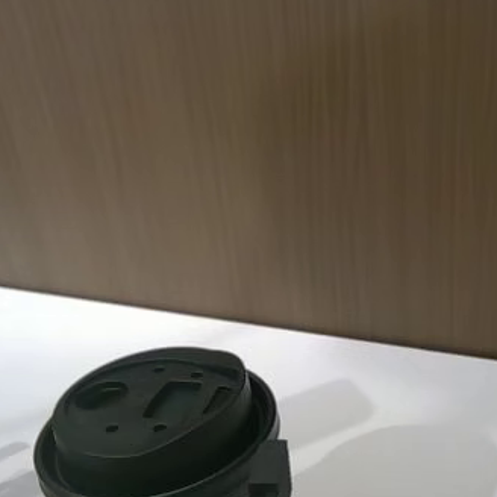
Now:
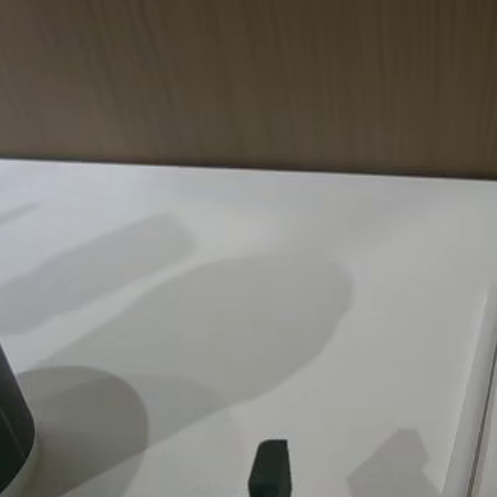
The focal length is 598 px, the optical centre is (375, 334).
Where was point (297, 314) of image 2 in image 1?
[461, 479]
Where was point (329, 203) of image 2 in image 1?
[480, 384]
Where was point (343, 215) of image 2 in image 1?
[492, 396]
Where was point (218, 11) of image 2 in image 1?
[409, 232]
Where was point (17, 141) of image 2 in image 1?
[226, 306]
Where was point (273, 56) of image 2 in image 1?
[446, 266]
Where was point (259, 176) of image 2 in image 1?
[419, 353]
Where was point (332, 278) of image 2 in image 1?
[487, 450]
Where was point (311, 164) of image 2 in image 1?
[462, 347]
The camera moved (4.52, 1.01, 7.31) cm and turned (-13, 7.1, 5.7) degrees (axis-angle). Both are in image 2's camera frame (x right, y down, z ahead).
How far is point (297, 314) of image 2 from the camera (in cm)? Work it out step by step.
In image 1: (461, 479)
Lens distortion: small
Corrected for the turn = (461, 479) rotated by (13, -7.1, -5.7) degrees = (392, 335)
Disparity in x = 392 - 297 = 95 px
Pixels from centre = 392 - 375 = 17 px
Depth = (focal length · move right - pixels from centre · move ahead) / disparity = (598 · 4.52 - 17 · 7.31) / 95 = (2702.96 - 124.27) / 95 = 2578.69 / 95 = 27.1 cm
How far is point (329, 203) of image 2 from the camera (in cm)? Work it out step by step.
In image 1: (480, 384)
Lens distortion: small
Corrected for the turn = (480, 384) rotated by (13, -7.1, -5.7) degrees = (403, 241)
Disparity in x = 403 - 329 = 74 px
Pixels from centre = 403 - 375 = 28 px
Depth = (focal length · move right - pixels from centre · move ahead) / disparity = (598 · 4.52 - 28 · 7.31) / 74 = (2702.96 - 204.68) / 74 = 2498.28 / 74 = 33.8 cm
